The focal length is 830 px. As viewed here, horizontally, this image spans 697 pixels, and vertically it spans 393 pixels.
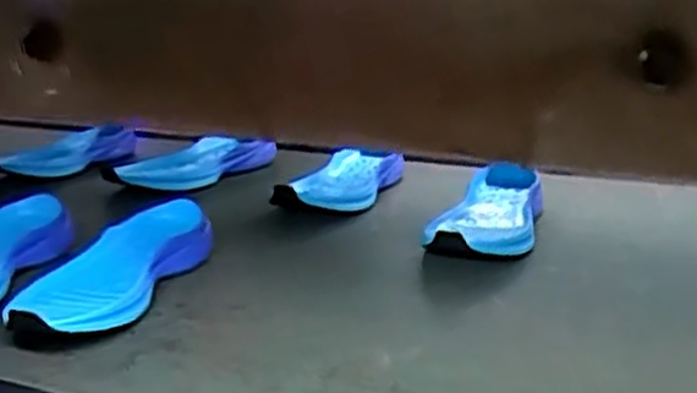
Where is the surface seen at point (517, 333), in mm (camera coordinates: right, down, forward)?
(133, 107, 652)

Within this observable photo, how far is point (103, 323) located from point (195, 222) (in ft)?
0.593

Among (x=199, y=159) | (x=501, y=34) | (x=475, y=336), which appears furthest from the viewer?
(x=199, y=159)

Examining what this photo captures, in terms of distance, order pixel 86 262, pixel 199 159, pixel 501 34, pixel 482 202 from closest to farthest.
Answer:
pixel 501 34 < pixel 86 262 < pixel 482 202 < pixel 199 159

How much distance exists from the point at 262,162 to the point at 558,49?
0.942 meters

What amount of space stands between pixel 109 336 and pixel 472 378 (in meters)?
0.282

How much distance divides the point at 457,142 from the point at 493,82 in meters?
0.020

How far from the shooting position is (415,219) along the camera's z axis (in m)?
0.939

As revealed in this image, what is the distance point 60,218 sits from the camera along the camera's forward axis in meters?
0.832

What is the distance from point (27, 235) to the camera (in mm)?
814

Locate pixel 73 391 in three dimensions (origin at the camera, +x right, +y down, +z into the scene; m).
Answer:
(-0.192, 0.136, 0.581)

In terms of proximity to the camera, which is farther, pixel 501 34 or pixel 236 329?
pixel 236 329

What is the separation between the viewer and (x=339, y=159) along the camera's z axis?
1075 millimetres

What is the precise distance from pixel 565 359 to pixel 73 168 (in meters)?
0.829

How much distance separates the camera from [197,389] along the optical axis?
58.1 centimetres

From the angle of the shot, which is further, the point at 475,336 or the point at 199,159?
the point at 199,159

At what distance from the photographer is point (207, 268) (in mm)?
797

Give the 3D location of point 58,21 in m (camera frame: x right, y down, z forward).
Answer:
(-0.102, -0.062, 0.292)

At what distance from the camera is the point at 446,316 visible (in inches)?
27.50

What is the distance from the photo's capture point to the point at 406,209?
0.987 m

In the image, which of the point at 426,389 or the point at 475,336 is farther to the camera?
the point at 475,336

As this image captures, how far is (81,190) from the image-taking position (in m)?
1.060

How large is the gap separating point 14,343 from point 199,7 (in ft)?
1.532
